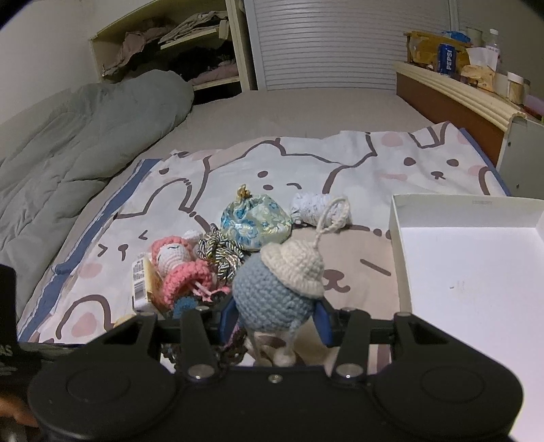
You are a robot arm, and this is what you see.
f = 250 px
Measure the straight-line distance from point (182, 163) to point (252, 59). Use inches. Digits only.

29.8

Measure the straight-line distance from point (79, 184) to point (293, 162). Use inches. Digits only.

21.2

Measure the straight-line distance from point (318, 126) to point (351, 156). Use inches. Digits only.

8.0

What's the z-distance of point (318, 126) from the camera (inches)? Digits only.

23.9

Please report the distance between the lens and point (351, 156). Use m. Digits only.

0.455

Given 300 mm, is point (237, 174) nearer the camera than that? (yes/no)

No

